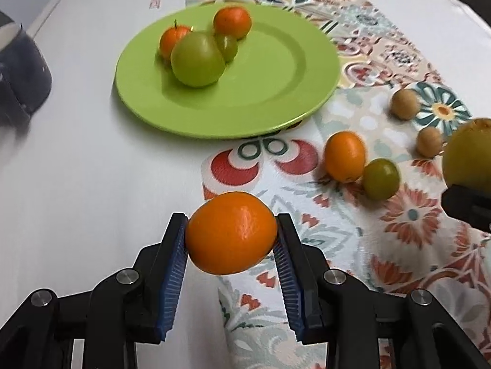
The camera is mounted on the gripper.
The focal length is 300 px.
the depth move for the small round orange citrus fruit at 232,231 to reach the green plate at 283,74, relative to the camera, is farther
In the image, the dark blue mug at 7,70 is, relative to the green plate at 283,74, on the left.
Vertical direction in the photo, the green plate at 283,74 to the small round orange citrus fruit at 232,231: down.
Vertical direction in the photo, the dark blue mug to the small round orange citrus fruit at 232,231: down.
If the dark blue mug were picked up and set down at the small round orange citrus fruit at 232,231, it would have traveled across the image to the right.
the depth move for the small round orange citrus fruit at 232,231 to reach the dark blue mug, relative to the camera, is farther
